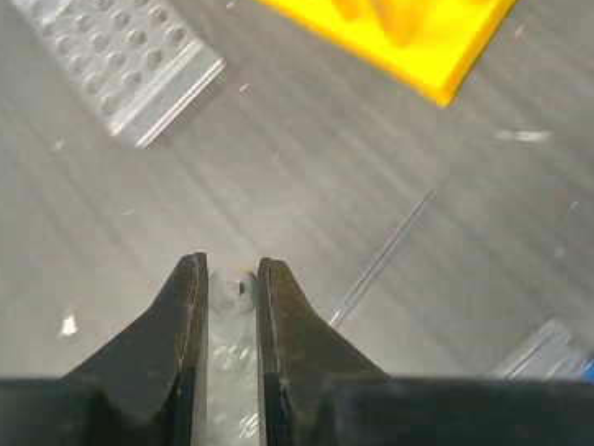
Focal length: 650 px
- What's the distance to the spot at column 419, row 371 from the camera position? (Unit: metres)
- 0.339 metres
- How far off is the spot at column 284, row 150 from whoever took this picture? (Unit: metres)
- 0.374 metres
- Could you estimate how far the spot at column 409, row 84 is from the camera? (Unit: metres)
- 0.354 metres
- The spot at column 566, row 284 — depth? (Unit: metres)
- 0.322 metres
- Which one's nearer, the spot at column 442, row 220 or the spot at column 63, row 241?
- the spot at column 442, row 220
